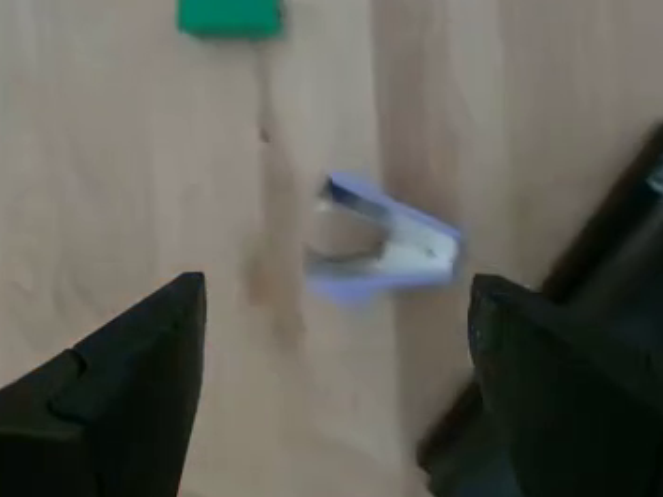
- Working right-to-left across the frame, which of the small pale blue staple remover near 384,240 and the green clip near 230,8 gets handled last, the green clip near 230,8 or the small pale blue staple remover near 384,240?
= the green clip
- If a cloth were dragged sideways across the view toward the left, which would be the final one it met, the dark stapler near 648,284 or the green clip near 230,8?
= the green clip
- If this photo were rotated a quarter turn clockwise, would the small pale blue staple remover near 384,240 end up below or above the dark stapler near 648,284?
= above
